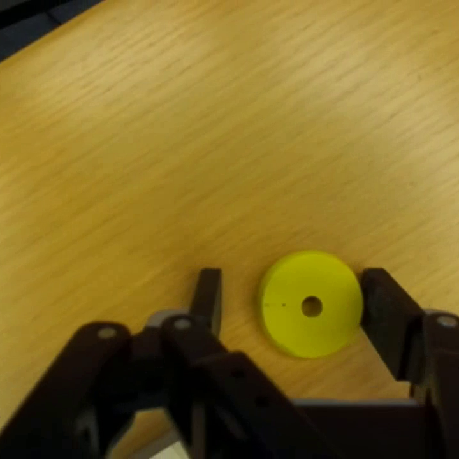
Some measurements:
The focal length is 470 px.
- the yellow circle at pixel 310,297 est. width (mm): 36
